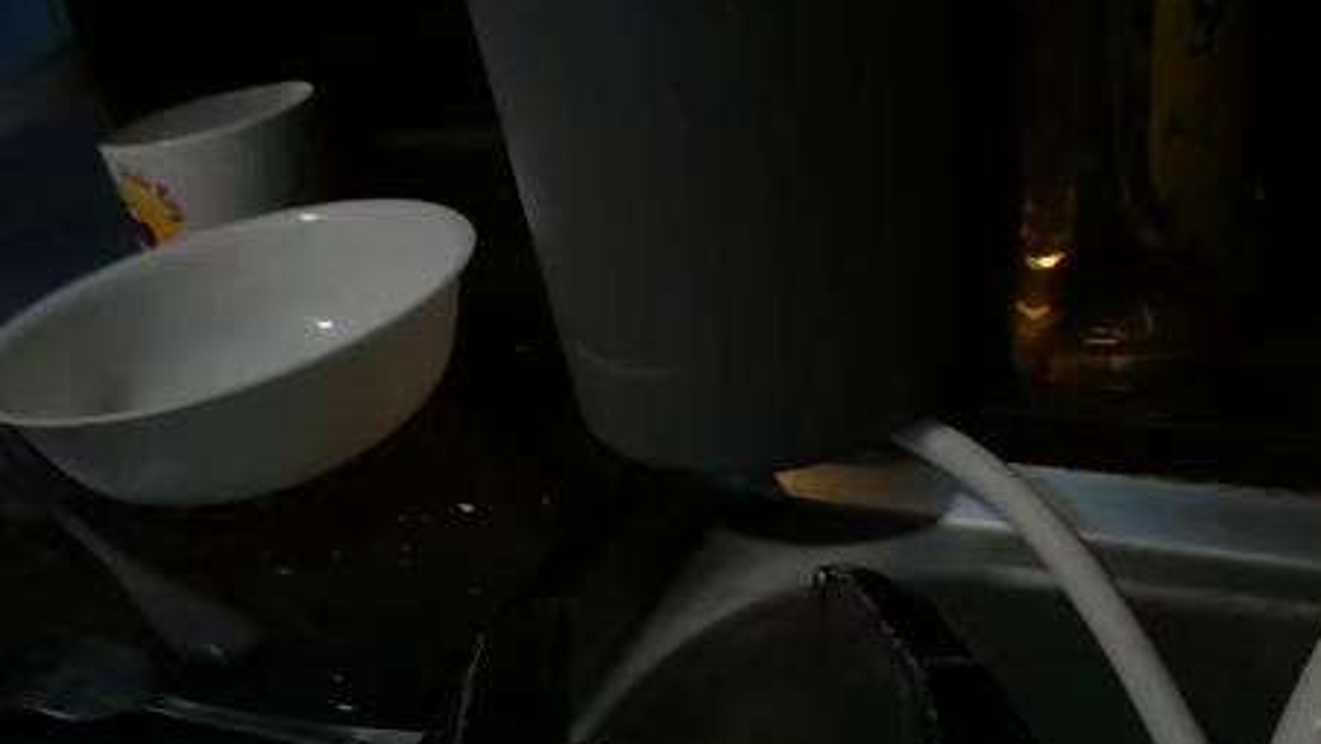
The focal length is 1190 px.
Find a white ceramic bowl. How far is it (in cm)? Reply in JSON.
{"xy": [227, 338], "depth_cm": 41.1}
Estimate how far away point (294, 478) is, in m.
0.334
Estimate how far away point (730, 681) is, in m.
0.301
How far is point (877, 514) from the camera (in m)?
0.322
